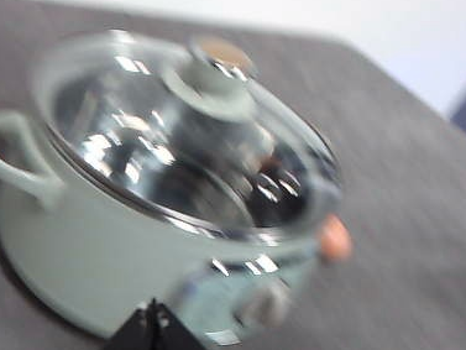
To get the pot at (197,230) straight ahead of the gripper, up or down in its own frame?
Shift down.
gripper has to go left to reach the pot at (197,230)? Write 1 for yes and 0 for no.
0
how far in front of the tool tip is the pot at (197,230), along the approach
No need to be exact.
Something like 18 cm.
